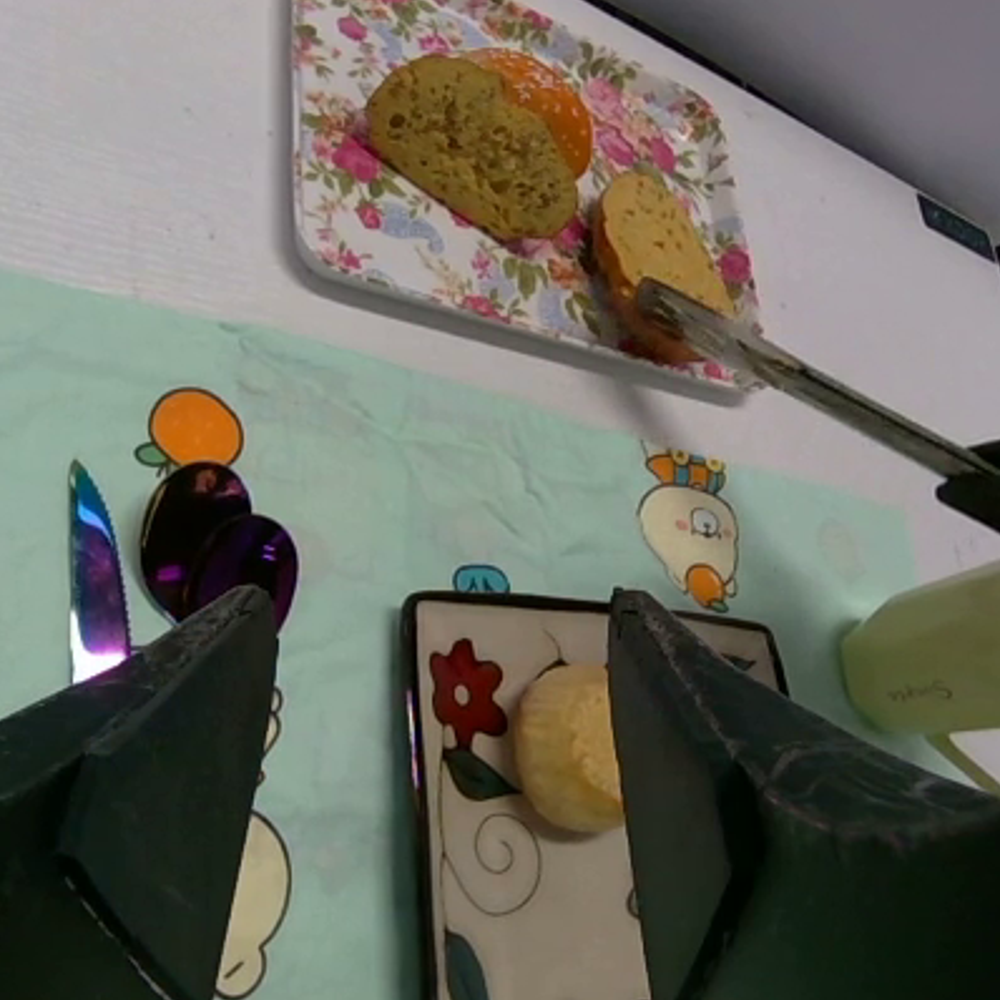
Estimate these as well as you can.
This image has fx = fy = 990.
The bread slice near (445, 126) is approximately 55 millimeters in width.
Judging from the image, the bread slice near (445, 126) is about 106 millimeters long.
The distance between the camera and the floral tray near (378, 6) comes out to 500 millimeters.
